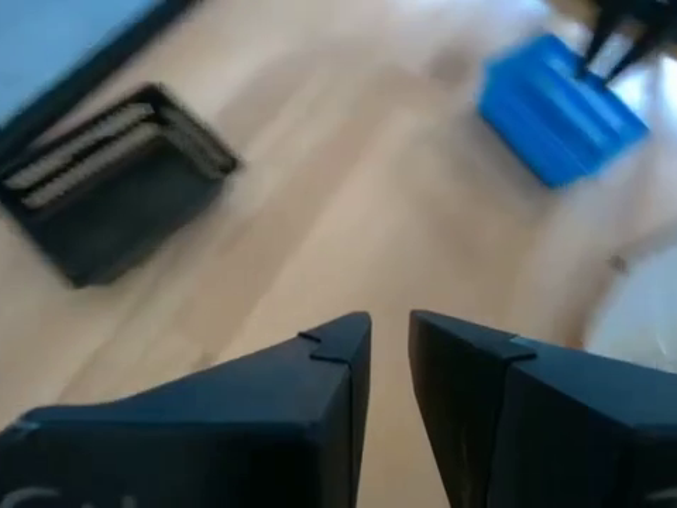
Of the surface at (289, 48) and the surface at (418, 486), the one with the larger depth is the surface at (289, 48).
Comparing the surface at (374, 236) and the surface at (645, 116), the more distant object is the surface at (645, 116).
